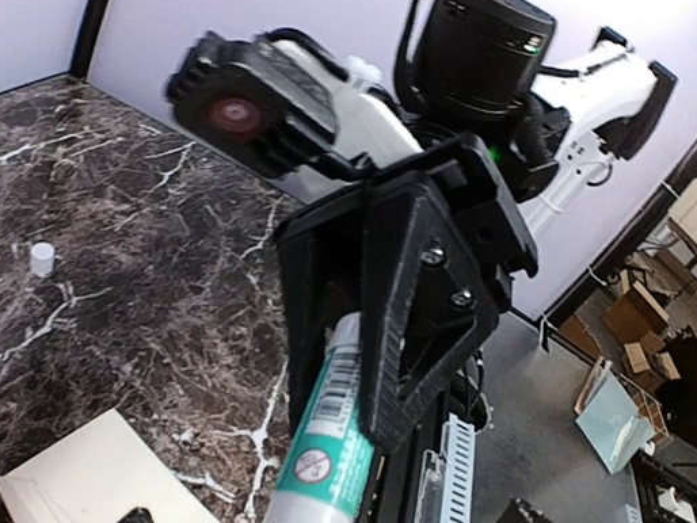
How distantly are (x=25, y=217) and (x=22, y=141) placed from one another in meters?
0.16

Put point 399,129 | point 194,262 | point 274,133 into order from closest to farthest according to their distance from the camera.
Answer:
point 274,133 < point 399,129 < point 194,262

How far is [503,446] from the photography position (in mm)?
536

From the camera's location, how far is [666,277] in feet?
13.96

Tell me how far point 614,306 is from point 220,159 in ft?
11.16

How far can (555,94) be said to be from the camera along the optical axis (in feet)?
1.00

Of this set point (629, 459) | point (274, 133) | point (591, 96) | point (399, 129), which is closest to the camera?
point (274, 133)

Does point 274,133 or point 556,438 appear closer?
point 274,133

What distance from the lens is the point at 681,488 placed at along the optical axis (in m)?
0.65

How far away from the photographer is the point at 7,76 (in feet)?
1.91

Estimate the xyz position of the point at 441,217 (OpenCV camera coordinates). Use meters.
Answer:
(0.032, -0.015, 0.159)

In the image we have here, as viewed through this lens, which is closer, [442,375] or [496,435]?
[442,375]

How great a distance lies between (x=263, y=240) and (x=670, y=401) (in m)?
3.42

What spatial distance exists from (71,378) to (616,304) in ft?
12.08

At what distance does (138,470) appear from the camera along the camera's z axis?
12.04 inches

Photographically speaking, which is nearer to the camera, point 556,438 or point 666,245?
point 556,438

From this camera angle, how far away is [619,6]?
543 mm

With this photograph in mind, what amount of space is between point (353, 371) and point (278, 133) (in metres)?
0.08

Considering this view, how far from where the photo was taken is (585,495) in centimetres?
53.9

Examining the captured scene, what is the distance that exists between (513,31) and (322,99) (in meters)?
0.10

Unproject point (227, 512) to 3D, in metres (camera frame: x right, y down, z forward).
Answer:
(-0.094, 0.197, 0.320)

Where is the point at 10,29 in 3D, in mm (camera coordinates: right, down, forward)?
(-519, -376, 530)

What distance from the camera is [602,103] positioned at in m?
0.32
